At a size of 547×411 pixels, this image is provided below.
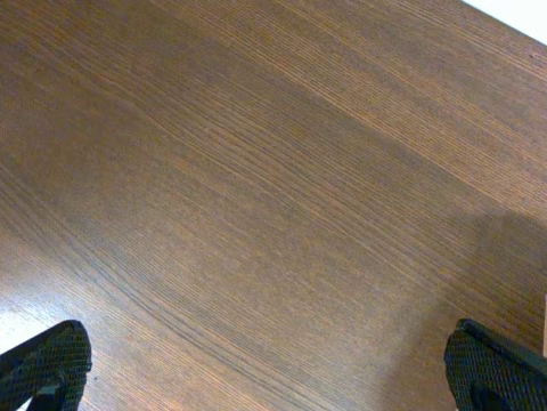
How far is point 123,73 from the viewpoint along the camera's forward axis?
376mm

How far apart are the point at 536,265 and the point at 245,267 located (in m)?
0.27

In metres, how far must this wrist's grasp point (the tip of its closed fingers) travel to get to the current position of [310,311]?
0.27

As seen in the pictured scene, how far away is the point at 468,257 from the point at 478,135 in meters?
0.12

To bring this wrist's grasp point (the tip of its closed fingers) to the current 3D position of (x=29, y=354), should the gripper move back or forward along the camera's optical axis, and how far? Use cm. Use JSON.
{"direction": "back", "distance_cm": 2.2}

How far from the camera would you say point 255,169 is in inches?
14.26

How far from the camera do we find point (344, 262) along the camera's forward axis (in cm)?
35.2

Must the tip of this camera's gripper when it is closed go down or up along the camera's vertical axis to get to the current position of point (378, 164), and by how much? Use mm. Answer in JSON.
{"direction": "up", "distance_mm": 73}

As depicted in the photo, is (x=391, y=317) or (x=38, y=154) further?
(x=38, y=154)

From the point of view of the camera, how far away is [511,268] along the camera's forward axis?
1.118 ft

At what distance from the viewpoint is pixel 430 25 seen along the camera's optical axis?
0.35 m

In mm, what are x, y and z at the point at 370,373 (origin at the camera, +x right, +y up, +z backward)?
(92, -159, -346)

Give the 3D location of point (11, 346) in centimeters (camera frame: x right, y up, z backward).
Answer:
(-26.7, -14.4, -37.4)

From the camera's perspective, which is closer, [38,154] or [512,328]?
[512,328]

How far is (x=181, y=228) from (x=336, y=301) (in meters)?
0.17

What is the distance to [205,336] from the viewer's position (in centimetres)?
35.9

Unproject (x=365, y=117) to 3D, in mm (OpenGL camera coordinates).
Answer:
(88, 85, -356)

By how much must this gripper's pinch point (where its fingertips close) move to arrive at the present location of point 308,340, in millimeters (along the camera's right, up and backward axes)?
(34, -95, -257)

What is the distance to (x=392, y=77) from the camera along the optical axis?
35.6 centimetres

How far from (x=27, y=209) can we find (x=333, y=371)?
1.136ft

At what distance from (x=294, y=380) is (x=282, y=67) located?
0.993 ft

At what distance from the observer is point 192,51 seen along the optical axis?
372 millimetres

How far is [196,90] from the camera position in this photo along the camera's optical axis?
0.37 meters

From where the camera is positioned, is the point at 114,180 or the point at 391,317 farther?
the point at 114,180

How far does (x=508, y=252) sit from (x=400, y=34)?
0.758 feet
